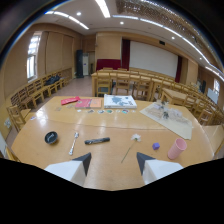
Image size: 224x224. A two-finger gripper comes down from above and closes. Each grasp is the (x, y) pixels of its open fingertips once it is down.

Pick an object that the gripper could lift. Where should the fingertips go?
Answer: [[150, 149], [160, 147]]

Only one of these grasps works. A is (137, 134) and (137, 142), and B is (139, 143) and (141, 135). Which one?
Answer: A

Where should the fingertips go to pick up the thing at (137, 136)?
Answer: [[129, 137], [142, 137]]

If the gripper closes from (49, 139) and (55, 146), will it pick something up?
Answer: Yes

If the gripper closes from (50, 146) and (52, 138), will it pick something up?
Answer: Yes

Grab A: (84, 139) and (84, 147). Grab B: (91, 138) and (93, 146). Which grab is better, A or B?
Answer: B

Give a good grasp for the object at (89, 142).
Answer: [[95, 137], [95, 146]]

